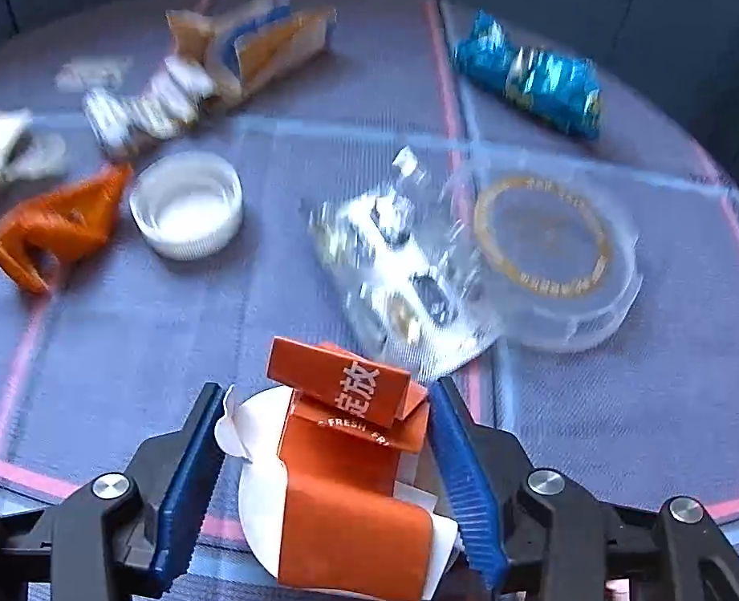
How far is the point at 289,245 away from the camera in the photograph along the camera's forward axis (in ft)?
0.566

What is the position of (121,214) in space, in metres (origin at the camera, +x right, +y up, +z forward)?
(-0.095, 0.032, 0.170)

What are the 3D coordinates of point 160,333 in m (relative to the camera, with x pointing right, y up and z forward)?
(-0.067, -0.011, 0.148)

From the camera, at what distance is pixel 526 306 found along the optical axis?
6.65 inches

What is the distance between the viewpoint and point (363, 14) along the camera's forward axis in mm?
270

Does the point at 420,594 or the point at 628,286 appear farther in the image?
the point at 628,286

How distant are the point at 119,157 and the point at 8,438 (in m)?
0.123

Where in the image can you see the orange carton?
(351, 481)

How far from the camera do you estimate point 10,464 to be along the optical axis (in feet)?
0.384

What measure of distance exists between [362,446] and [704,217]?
0.217 meters

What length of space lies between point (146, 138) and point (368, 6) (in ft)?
0.583

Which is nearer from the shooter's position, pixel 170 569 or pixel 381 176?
pixel 170 569

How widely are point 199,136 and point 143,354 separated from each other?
104 millimetres

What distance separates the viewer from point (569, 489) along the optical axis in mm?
75

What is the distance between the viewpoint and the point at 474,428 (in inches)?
3.79

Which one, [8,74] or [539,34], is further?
[539,34]

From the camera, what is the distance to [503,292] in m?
0.171

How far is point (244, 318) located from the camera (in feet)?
0.509
